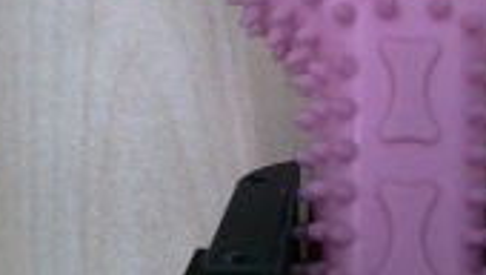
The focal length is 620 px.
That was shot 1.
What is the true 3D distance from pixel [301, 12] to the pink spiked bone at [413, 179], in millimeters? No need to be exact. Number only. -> 26
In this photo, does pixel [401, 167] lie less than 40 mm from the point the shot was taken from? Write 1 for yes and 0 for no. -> 0
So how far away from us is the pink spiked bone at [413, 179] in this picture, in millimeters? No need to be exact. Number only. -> 75
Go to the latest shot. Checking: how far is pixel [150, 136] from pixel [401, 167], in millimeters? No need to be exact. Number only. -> 58
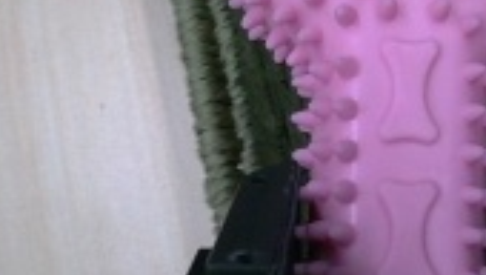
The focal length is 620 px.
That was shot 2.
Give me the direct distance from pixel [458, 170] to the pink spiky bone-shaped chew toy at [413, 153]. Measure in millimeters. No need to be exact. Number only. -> 6
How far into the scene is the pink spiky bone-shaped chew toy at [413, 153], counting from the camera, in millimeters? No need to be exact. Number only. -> 74
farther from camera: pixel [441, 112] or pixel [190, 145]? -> pixel [190, 145]
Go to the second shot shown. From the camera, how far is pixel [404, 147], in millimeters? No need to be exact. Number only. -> 75
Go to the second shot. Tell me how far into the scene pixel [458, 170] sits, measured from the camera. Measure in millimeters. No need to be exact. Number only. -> 74
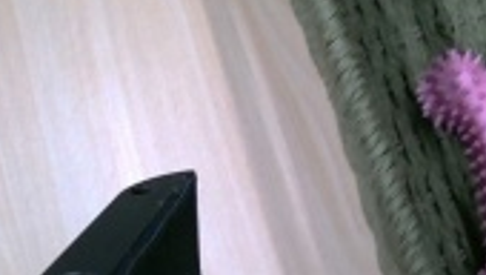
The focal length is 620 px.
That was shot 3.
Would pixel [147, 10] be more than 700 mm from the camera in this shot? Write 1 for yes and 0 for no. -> 0
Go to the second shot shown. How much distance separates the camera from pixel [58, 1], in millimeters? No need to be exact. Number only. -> 301
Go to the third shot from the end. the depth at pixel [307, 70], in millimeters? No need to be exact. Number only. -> 82
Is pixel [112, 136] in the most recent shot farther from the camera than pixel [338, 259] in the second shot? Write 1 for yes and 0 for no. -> 1
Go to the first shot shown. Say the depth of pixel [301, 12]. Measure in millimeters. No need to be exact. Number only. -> 82
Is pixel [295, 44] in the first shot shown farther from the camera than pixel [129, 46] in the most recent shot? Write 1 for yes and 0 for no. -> 0
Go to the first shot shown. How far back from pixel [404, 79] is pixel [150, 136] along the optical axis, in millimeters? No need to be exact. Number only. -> 43
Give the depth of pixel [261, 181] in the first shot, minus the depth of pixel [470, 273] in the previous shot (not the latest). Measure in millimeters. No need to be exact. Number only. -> 23
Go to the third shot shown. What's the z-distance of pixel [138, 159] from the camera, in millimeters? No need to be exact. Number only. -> 292
